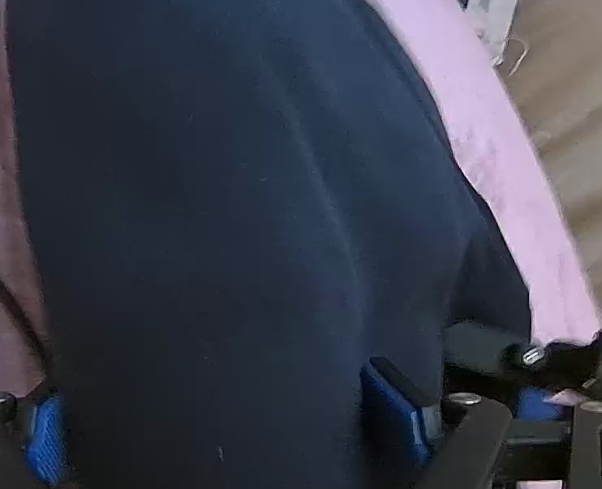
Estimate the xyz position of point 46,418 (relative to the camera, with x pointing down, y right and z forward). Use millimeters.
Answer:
(31, -44, 99)

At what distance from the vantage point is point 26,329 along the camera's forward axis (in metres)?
0.156

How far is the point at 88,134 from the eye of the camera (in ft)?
0.419

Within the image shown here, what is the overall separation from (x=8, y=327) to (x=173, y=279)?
0.066m

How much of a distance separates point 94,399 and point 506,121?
798 millimetres

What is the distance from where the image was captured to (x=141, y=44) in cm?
13.5

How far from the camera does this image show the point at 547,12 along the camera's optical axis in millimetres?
1458

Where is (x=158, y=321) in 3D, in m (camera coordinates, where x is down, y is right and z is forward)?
(0.015, -0.027, 0.116)

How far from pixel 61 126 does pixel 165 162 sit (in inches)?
1.05

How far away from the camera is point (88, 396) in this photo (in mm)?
112

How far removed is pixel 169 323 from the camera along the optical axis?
11.7 centimetres

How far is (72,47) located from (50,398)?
0.266 ft

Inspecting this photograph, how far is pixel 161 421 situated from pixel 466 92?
647 mm

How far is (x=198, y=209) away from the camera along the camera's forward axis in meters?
0.125

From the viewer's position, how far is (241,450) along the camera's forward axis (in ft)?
0.365

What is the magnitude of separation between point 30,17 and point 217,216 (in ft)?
0.244

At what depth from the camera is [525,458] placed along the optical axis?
93mm

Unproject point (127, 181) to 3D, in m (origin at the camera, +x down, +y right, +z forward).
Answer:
(-0.013, -0.036, 0.125)
